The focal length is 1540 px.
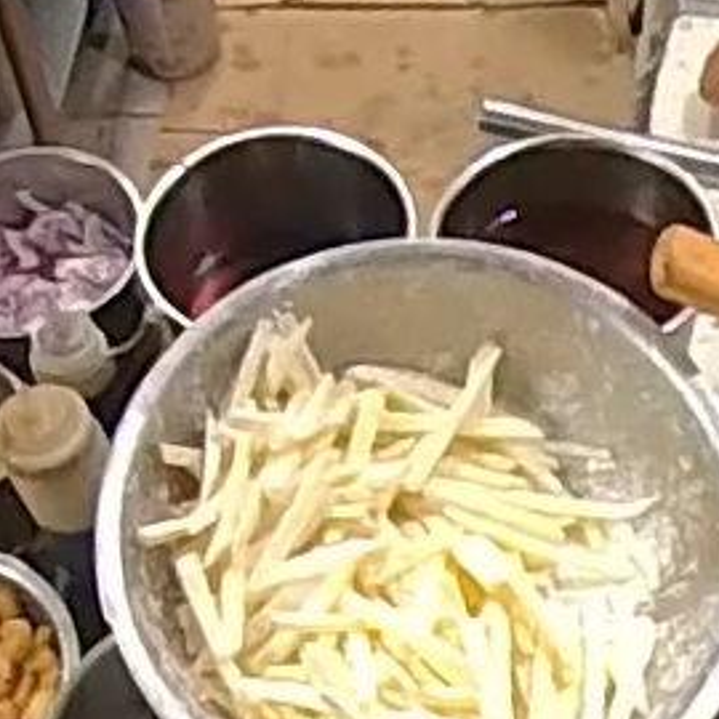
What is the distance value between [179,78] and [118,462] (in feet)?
5.59

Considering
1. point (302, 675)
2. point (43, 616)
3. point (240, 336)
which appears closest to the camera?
point (302, 675)

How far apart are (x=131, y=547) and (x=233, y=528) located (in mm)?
50

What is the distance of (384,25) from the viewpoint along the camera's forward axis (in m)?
2.48

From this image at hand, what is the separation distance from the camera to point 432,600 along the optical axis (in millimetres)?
744

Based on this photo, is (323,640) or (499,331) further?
(499,331)

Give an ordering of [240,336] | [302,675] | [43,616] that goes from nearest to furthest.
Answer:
[302,675] → [240,336] → [43,616]

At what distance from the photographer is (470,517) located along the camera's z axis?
777 mm

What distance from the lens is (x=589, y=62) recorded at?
2.39 metres

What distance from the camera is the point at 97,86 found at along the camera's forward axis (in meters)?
2.36

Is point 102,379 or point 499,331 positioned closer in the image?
point 499,331

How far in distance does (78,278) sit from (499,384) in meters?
0.35

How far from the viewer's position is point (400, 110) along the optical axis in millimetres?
2323

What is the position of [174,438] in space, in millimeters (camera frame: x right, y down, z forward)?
(-90, 39, 750)

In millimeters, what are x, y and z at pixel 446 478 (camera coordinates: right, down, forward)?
(45, 61, 790)

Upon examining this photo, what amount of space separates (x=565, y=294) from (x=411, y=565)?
6.16 inches

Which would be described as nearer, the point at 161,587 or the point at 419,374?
the point at 161,587

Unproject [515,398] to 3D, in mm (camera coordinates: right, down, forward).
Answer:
(83, 21, 820)

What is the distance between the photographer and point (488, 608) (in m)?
0.75

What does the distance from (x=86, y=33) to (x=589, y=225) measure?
1.43 m

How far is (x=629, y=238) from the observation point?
1038 millimetres

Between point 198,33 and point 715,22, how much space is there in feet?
3.98

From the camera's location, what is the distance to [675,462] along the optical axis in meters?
0.76
